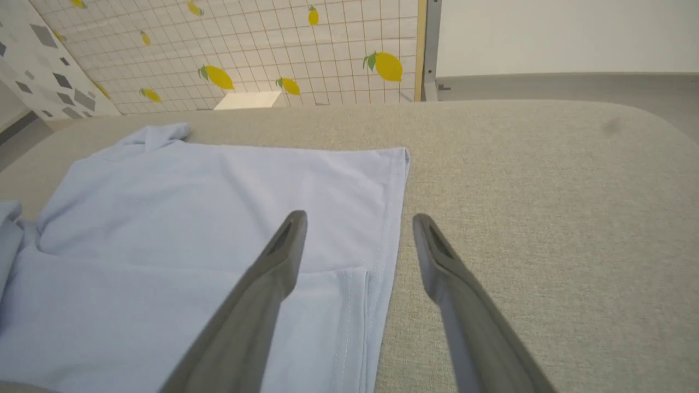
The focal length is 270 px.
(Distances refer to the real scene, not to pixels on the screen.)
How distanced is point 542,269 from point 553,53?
3.147 ft

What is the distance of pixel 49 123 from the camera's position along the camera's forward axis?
1.232 m

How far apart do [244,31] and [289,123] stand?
2.020 feet

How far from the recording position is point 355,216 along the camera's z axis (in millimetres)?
250

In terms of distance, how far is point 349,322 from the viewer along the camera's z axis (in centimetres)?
19.4

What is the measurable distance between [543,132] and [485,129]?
0.062 metres

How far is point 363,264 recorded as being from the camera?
0.721 ft

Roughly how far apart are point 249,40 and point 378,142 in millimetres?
732

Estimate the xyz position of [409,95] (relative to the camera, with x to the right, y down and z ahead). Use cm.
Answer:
(19.3, -32.5, 87.8)

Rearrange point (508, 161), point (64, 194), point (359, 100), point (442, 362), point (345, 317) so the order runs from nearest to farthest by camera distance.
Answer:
point (442, 362), point (345, 317), point (508, 161), point (64, 194), point (359, 100)

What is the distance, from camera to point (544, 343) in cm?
17.3

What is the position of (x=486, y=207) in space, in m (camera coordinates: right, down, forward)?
(0.123, 0.011, 0.243)

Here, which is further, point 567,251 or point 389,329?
point 567,251

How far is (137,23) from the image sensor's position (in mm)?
826

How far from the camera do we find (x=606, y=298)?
0.612 ft

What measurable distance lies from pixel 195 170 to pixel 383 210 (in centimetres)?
23.5

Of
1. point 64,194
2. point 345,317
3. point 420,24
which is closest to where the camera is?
point 345,317

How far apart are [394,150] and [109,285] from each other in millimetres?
302

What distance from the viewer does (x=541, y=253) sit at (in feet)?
0.693

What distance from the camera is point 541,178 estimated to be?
0.260 metres

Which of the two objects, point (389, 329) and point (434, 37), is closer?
point (389, 329)

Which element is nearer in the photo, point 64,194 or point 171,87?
point 64,194

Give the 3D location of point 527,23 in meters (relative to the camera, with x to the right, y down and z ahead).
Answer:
(0.531, -0.519, 0.794)
